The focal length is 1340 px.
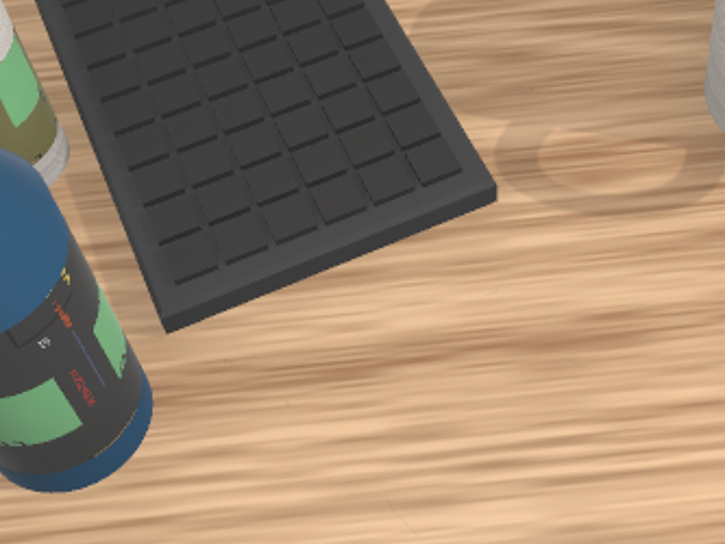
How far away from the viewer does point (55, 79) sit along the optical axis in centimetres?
56.0

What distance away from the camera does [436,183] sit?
48.9 cm

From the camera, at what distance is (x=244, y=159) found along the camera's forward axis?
1.649ft

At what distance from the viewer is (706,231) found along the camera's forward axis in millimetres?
480

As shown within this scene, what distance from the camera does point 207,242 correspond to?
48.7 centimetres

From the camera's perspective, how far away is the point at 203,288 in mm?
476

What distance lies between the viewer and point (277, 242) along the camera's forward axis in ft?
1.578

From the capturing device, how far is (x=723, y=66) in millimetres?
482

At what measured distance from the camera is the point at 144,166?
510 millimetres
